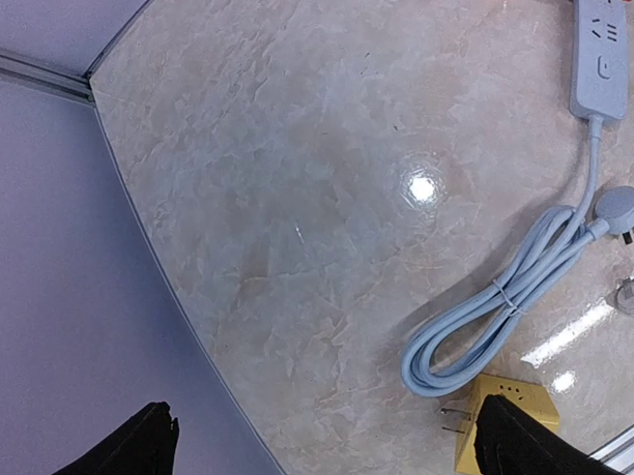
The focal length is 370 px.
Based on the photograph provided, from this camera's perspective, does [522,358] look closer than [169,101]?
Yes

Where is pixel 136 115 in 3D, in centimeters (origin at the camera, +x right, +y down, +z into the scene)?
(-22.0, -14.9, 39.3)

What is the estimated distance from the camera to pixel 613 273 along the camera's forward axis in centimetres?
21.4

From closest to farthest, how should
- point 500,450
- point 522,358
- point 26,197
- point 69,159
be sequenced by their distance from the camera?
point 500,450 < point 522,358 < point 26,197 < point 69,159

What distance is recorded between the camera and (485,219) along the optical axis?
0.254m

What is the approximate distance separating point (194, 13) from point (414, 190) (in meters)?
0.333

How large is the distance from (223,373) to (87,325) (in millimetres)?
144

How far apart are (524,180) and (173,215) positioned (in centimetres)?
33.0

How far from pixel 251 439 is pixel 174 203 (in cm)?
26.4

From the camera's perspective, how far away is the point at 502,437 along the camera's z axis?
2.99 inches

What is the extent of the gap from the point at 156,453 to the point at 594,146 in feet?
0.988

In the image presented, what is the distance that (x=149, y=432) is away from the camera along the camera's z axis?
0.079 meters

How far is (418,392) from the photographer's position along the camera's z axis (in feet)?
0.773

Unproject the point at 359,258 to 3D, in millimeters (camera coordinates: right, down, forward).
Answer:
(34, 16, 291)

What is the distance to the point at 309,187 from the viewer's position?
0.307 meters

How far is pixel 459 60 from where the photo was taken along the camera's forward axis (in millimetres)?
259

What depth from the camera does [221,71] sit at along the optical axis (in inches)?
13.57

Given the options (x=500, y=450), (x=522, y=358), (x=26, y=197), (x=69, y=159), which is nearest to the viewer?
(x=500, y=450)

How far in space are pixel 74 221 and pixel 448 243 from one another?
15.15 inches

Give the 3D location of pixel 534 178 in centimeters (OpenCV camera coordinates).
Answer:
(16.3, -4.5, 24.0)

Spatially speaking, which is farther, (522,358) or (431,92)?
(431,92)

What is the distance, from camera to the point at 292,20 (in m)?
0.315

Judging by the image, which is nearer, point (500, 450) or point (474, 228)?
point (500, 450)
